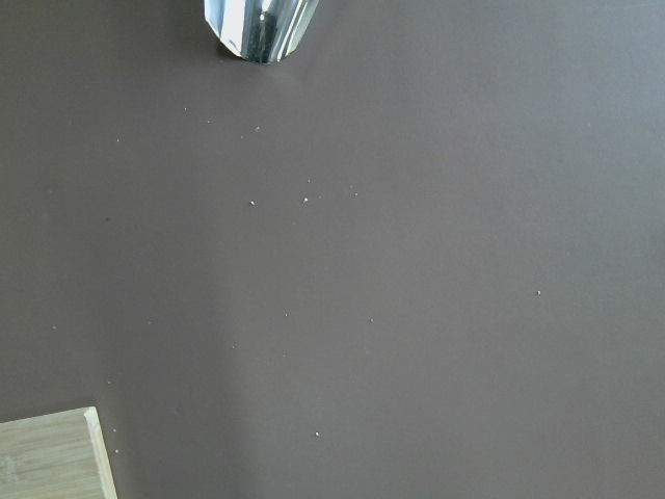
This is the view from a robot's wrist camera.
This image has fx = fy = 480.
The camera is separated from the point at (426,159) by thirty-six centimetres.
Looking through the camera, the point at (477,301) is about thirty-seven centimetres away.
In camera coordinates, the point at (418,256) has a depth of thirty-six centimetres.
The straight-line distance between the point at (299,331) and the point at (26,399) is twenty-one centimetres.
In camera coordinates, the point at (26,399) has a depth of thirty-five centimetres.
